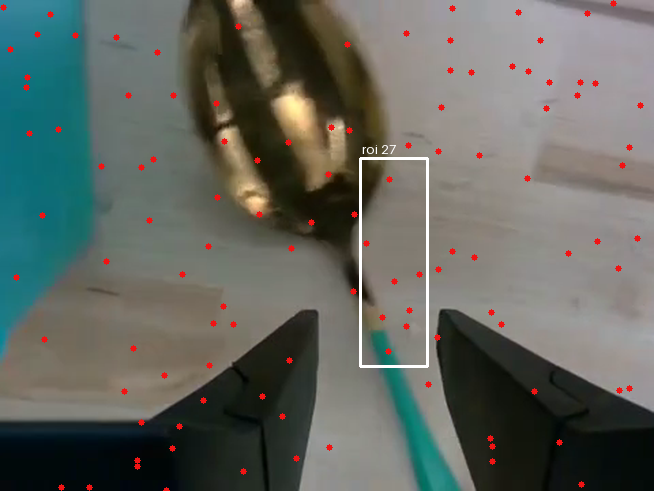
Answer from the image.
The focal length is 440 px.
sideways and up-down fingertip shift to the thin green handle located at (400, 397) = Right 1 cm and down 4 cm
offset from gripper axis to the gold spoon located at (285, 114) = Left 2 cm and up 5 cm
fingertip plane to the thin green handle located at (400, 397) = 2 cm
